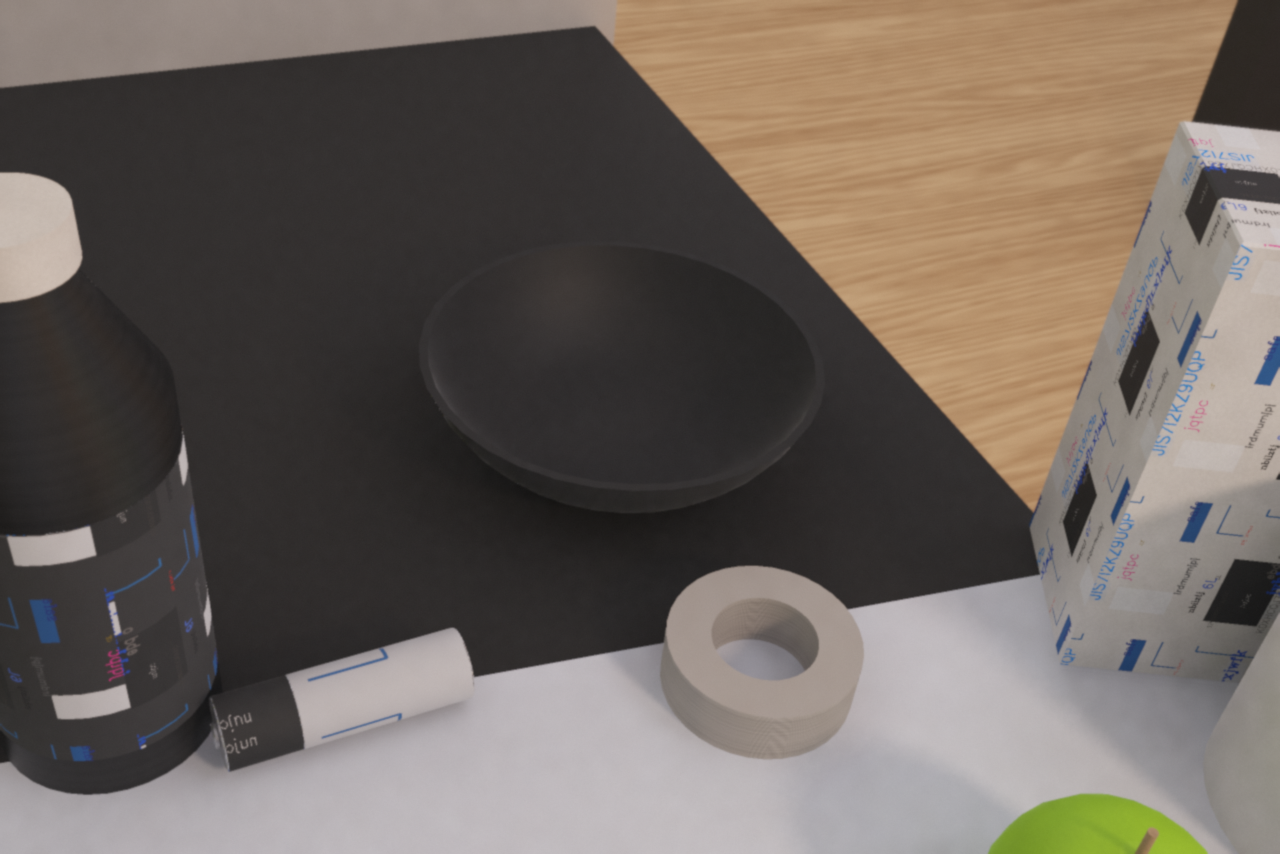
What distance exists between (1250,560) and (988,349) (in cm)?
129.5

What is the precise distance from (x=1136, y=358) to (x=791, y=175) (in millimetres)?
1581

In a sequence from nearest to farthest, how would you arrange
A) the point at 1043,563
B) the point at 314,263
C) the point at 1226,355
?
the point at 1226,355
the point at 1043,563
the point at 314,263

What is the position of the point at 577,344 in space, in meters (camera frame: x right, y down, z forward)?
(-0.024, -0.031, 0.532)

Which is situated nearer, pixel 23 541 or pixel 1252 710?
pixel 23 541

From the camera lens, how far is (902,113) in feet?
6.961

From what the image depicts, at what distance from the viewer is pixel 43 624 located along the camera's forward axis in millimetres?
332

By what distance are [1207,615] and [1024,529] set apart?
7.8 centimetres

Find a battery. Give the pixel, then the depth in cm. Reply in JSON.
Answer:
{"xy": [340, 698], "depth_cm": 38.5}

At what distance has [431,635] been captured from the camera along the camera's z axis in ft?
1.325

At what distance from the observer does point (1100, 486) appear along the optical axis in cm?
42.2

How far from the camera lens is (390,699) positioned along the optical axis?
390 mm

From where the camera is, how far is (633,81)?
722mm

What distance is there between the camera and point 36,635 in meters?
0.335

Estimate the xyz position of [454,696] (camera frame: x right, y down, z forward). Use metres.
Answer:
(-0.053, 0.076, 0.399)

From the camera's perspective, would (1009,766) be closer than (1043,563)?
Yes

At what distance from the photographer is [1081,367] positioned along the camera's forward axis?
1664mm

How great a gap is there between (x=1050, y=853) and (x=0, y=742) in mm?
277
